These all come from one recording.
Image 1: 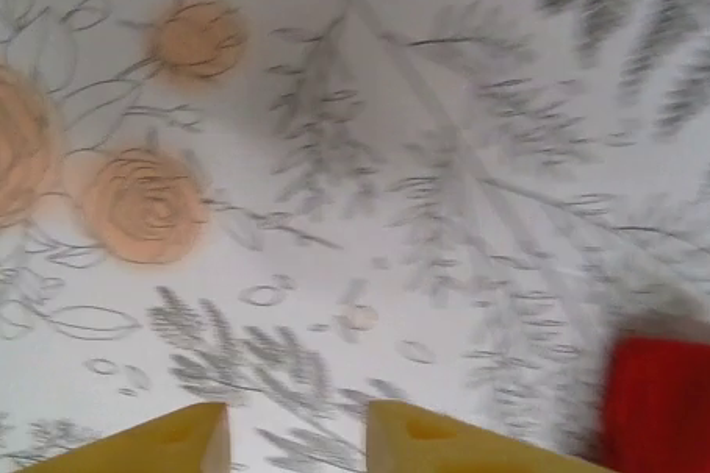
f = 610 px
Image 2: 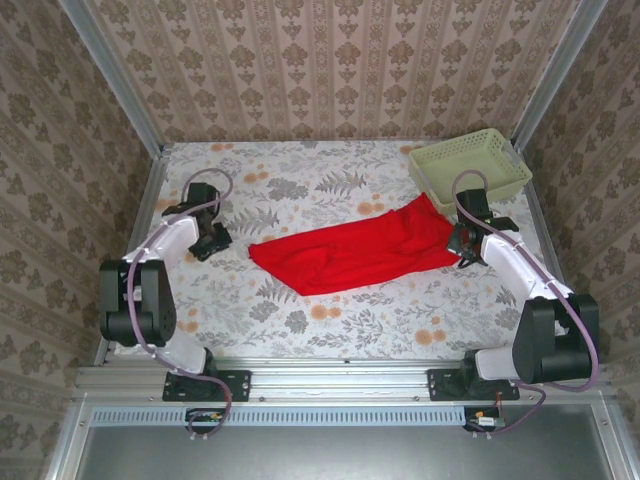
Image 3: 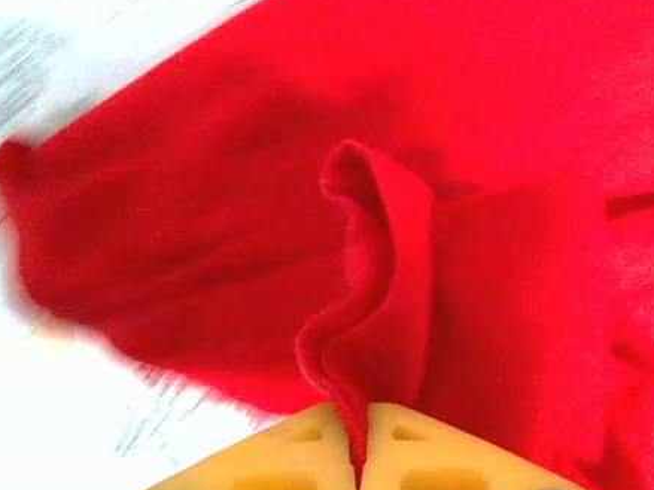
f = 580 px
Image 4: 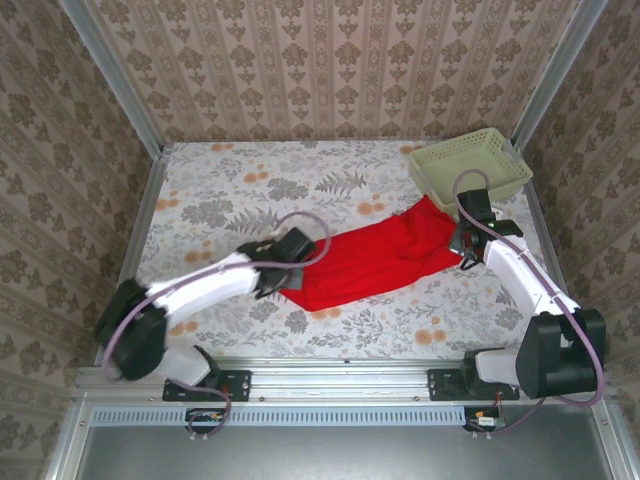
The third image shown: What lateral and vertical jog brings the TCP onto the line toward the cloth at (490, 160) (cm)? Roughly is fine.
Right 4 cm / up 2 cm

